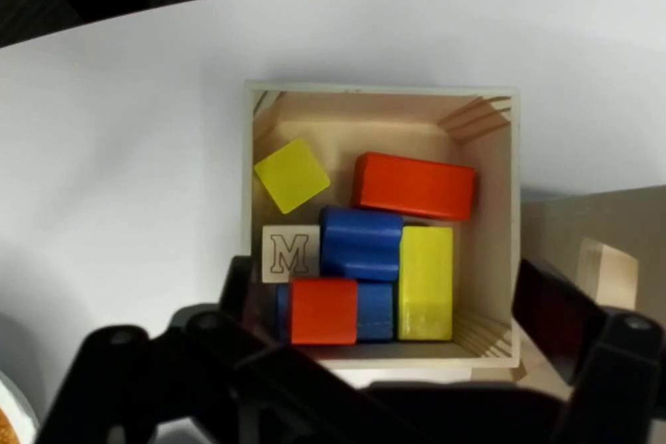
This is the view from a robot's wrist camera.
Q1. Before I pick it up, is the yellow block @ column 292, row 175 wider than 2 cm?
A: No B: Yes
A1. B

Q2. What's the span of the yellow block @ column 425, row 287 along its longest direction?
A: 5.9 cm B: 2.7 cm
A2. A

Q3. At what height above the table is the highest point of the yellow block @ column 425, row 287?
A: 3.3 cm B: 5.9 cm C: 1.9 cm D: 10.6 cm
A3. A

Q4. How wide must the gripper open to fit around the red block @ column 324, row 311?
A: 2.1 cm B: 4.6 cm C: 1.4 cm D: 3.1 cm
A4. D

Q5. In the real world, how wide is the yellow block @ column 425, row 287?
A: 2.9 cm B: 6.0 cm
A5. A

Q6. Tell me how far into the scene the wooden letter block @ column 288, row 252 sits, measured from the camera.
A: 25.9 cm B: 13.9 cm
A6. A

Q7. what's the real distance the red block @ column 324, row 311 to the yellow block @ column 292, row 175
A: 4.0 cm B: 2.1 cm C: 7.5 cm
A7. C

